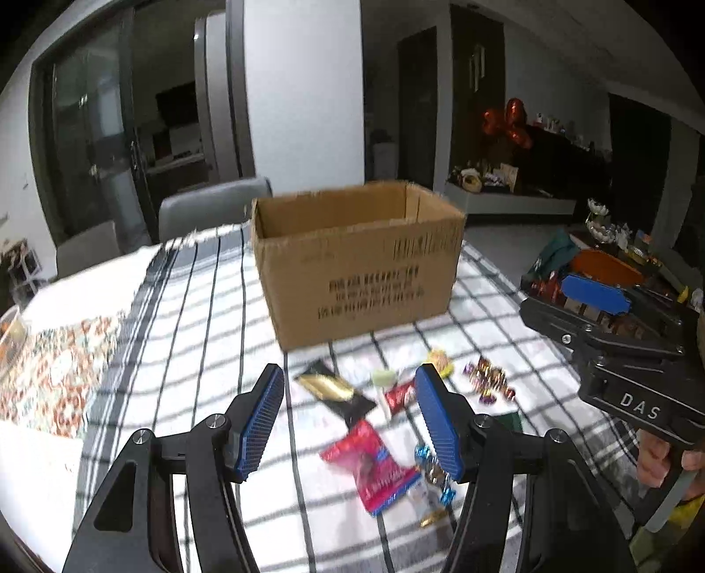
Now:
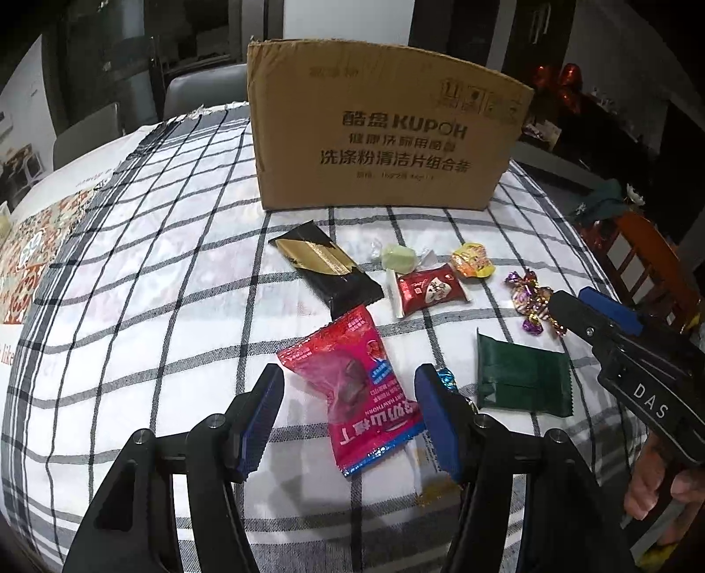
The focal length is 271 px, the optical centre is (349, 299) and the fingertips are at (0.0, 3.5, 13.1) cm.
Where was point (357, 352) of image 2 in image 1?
[366, 446]
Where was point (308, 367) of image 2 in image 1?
[339, 461]
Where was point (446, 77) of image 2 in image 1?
[396, 239]
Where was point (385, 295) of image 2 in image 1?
[377, 404]
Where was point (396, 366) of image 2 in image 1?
[391, 449]
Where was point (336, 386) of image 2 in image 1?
[357, 467]
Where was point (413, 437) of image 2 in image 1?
[410, 487]
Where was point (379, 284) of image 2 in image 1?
[372, 399]
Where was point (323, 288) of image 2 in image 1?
[338, 409]
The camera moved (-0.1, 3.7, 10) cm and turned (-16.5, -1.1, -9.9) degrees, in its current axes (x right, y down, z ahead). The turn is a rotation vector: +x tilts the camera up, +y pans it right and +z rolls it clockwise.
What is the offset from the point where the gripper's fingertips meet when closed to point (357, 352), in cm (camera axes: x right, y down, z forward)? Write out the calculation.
In image 1: (366, 446)
Lens distortion: too large to triangulate
Depth by eye ≈ 13.5 cm
Right of the camera = (x − centre x) × depth / focal length = (357 − 349) × 13.5 / 271 = 0.4 cm
Down from the camera = (y − centre y) × depth / focal length = (352 − 299) × 13.5 / 271 = 2.6 cm
Offset = (right, down, depth) − fingertips = (0.4, 2.6, 13.5) − (0.0, 3.5, 13.1) = (0.4, -0.9, 0.4) cm
Between the fingers? maybe
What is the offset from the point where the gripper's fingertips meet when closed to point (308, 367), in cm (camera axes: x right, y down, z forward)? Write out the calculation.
In image 1: (339, 461)
Lens distortion: too large to triangulate
Depth by eye ≈ 13.2 cm
Right of the camera = (x − centre x) × depth / focal length = (308 − 349) × 13.2 / 271 = -2.0 cm
Down from the camera = (y − centre y) × depth / focal length = (367 − 299) × 13.2 / 271 = 3.3 cm
Offset = (right, down, depth) − fingertips = (-2.0, 3.3, 13.2) − (0.0, 3.5, 13.1) = (-2.0, -0.2, 0.1) cm
Between the fingers? maybe
